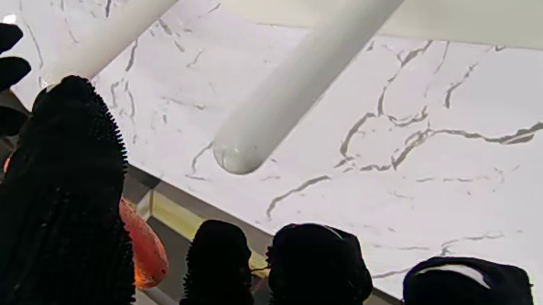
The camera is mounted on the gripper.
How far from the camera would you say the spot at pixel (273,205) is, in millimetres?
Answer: About 420 millimetres.
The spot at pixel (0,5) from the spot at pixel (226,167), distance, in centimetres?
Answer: About 52.2 centimetres.
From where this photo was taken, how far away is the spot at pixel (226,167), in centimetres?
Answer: About 8.6 centimetres.
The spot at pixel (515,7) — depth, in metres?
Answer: About 0.135 metres.
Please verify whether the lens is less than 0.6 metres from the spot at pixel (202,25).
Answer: Yes.
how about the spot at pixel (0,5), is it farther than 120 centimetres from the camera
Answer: No.
